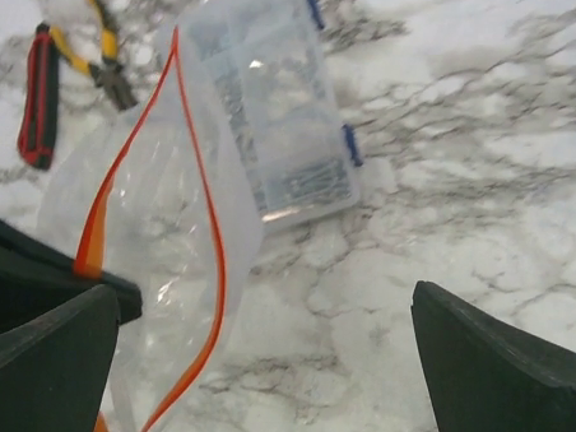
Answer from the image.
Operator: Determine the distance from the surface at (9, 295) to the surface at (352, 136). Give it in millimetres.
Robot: 245 millimetres.
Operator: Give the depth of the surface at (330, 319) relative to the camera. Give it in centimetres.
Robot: 38.5 centimetres.
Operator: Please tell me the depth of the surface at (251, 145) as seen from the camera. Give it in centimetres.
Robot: 42.8 centimetres.
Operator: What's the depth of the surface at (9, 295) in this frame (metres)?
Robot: 0.201 metres.
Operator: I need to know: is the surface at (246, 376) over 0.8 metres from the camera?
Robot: No.
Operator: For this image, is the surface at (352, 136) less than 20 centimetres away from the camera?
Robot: No.
